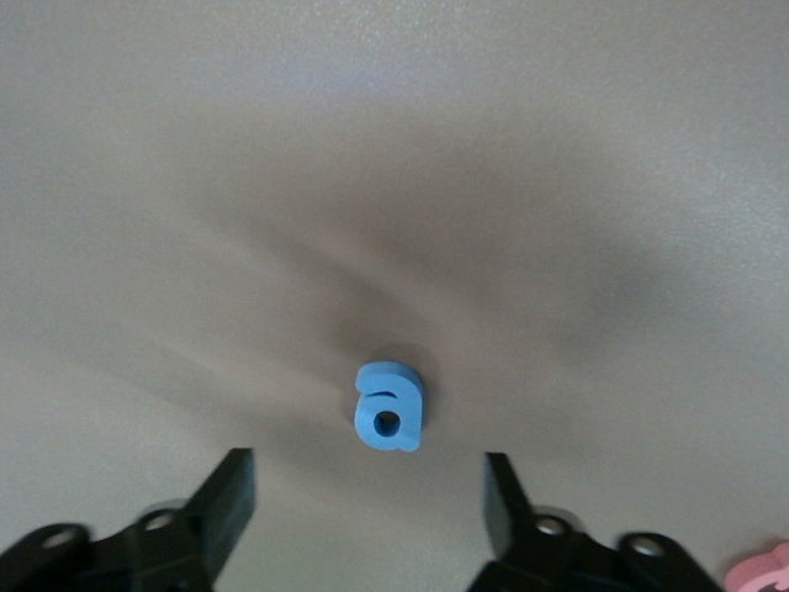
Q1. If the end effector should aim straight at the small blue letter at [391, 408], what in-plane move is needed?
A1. Right 0.008 meters; up 0.024 meters

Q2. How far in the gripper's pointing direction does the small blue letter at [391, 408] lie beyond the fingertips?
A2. Roughly 0.006 meters

